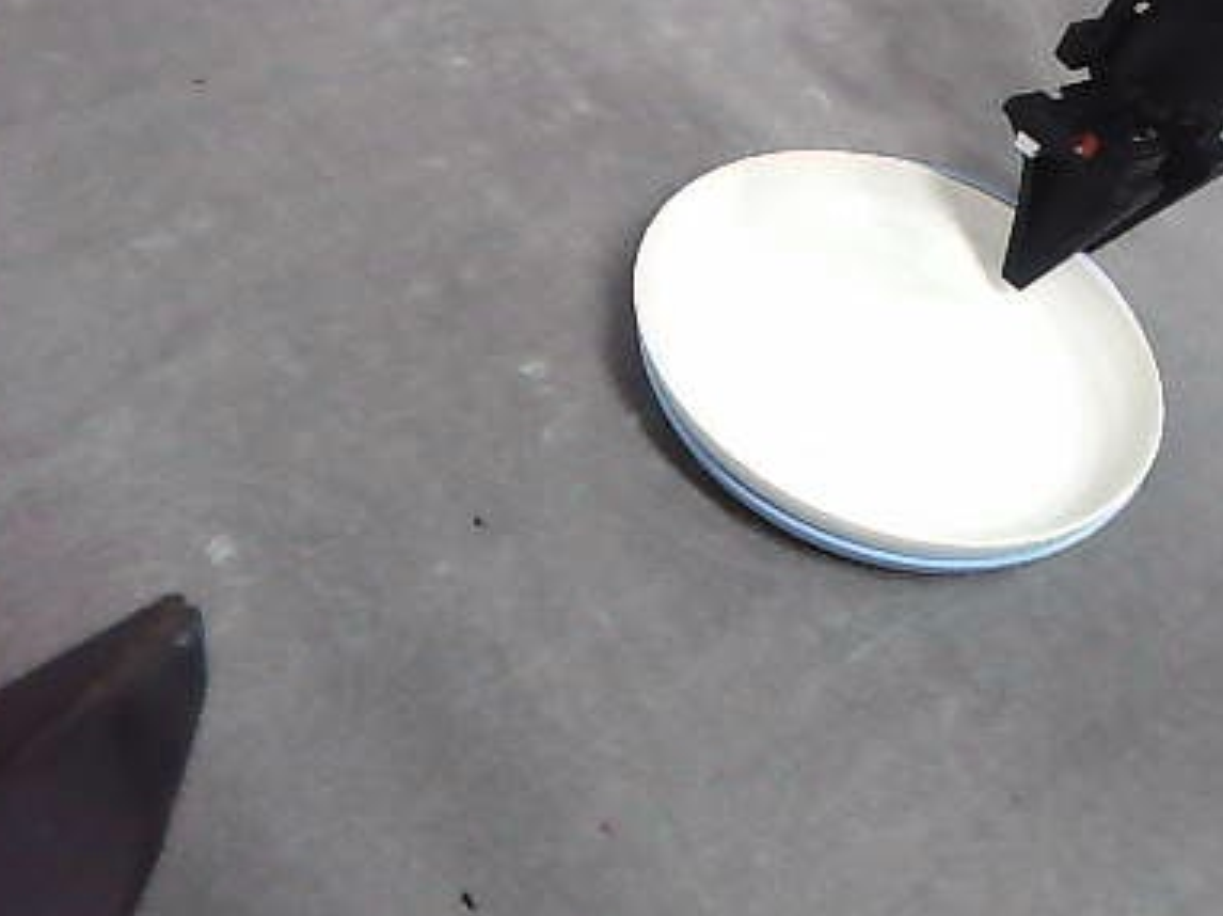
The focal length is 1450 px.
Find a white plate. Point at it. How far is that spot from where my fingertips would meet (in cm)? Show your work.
Where the fingertips would meet: pixel (759, 629), depth ~ 12.3 cm
White plate: pixel (920, 414), depth ~ 53.9 cm
Ahead = object depth - fingertip depth = 53.9 - 12.3 = 41.6 cm
Right of the fingertips ~ 6.3 cm
Down from the fingertips ~ 2.0 cm
Distance = sqrt(ahead**2 + right**2 + down**2) = sqrt(41.6**2 + 6.3**2 + 2.0**2) = 42.1 cm
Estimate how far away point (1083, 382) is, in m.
0.557
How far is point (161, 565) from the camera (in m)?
0.451
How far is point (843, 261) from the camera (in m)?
0.586
